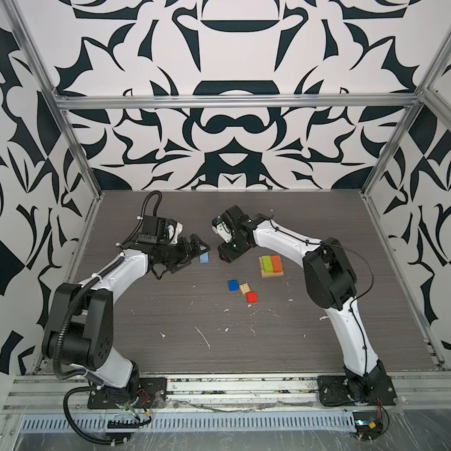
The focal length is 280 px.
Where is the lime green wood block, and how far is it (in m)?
(266, 259), 0.992 m
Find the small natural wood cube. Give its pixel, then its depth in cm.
(245, 288), 93.5 cm
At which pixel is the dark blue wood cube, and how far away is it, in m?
(233, 285), 0.943 m
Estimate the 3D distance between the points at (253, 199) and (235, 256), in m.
0.41
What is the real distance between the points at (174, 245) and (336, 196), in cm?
79.4
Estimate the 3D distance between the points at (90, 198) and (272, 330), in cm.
94.5
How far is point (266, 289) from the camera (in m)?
0.95
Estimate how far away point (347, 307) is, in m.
0.61
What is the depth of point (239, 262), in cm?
101.2
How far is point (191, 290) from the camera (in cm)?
94.9
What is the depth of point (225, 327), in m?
0.87
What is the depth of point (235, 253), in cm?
91.2
